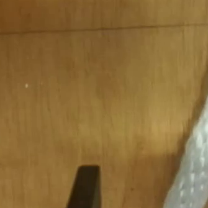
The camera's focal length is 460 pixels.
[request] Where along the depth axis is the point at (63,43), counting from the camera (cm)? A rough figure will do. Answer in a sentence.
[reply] In camera coordinates, the point at (63,43) has a depth of 20 centimetres.
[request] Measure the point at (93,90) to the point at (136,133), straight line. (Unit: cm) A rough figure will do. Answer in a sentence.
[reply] The point at (136,133) lies at a distance from the point at (93,90) of about 3 centimetres.
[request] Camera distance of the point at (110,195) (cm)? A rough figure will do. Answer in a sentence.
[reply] In this image, the depth of the point at (110,195) is roughly 21 centimetres.
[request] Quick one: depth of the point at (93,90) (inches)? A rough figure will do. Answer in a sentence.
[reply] Relative to the camera, the point at (93,90) sits at a depth of 8 inches.
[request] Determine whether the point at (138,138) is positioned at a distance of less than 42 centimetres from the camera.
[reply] Yes
